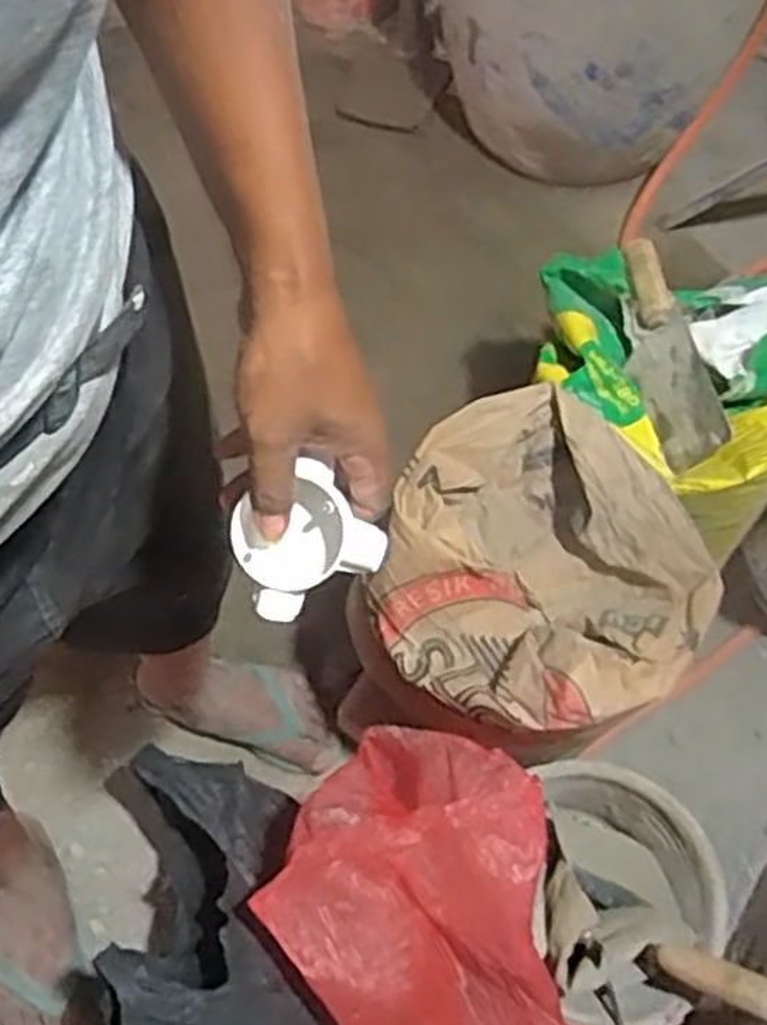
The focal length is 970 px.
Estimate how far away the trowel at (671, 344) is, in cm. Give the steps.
Endpoints: (622, 247), (710, 456)
True size ~ 24.4 cm
Size in the image = sqrt((710 - 622)**2 + (456 - 247)**2) = 227 px
Distance = focal length * true size / size in the image = 970 * 24.4 / 227 = 104.3 cm
